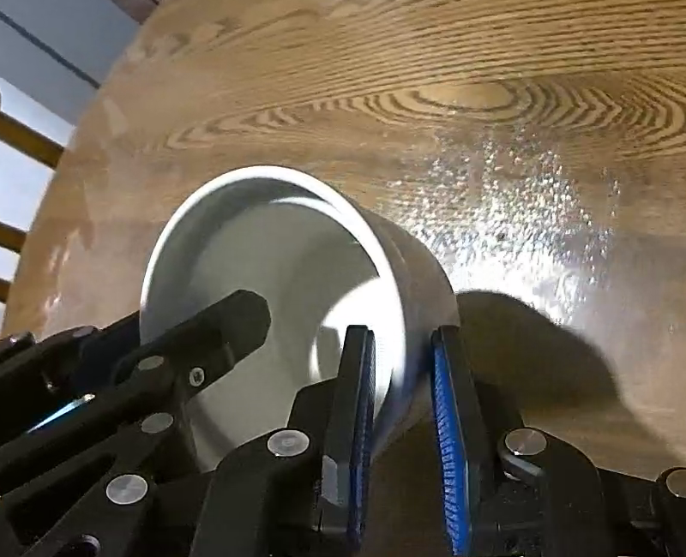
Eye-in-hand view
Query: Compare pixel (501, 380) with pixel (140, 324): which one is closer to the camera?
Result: pixel (140, 324)
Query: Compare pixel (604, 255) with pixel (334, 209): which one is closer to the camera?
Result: pixel (334, 209)
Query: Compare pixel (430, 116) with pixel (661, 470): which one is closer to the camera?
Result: pixel (661, 470)
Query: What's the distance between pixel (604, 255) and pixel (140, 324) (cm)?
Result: 17.0 centimetres
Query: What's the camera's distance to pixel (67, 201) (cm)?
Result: 44.7 centimetres
